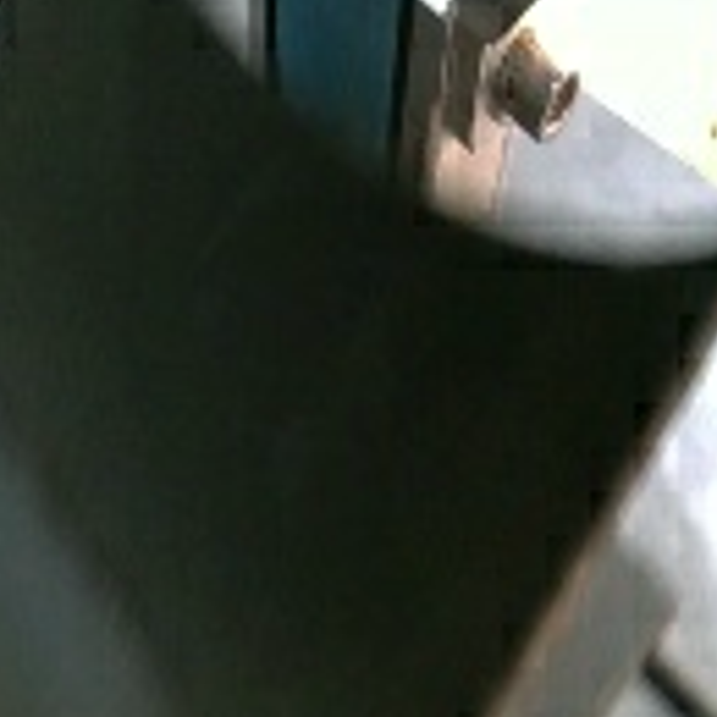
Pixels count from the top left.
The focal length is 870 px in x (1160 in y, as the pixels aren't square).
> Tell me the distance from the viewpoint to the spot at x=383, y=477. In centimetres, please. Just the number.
10.2
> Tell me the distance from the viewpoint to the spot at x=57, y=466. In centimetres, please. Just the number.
12.7
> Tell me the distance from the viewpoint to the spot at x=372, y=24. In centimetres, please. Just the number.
11.8
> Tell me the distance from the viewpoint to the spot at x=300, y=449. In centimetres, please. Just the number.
10.8
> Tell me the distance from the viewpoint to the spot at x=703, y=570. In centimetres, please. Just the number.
31.5
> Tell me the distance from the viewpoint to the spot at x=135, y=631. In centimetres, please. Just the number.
11.6
